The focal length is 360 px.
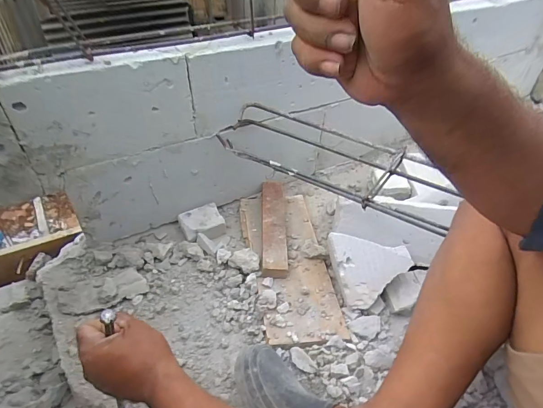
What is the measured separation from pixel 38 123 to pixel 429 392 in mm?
706

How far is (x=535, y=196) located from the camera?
0.309 meters

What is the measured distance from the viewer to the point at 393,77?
24.2 cm

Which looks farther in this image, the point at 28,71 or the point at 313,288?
the point at 313,288

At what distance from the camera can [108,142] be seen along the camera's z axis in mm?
678

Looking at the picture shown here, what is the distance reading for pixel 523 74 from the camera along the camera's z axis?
1236 mm

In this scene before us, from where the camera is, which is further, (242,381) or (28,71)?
(28,71)

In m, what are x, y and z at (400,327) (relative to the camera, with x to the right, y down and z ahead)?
(0.241, 0.231, 0.657)

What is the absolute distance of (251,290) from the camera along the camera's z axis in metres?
0.687

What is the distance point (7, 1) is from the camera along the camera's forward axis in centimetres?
55.6

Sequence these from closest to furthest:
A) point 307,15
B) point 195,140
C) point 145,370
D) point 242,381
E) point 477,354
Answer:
point 307,15, point 145,370, point 477,354, point 242,381, point 195,140

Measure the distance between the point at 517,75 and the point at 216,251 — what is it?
1.170m

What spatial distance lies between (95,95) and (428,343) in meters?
0.641

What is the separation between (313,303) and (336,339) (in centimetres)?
8.3

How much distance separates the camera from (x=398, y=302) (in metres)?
0.670

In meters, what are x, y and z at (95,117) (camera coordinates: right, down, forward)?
(-0.310, -0.149, 0.645)

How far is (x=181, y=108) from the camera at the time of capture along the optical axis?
71.3 centimetres

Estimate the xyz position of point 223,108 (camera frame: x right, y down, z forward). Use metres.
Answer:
(-0.098, -0.194, 0.759)

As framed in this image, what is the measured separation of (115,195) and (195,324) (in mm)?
312

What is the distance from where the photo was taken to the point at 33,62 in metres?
0.591

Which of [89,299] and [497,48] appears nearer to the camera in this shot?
[89,299]

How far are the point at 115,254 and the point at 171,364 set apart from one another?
0.448m

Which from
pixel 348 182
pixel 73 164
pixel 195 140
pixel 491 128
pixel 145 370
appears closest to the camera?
pixel 491 128
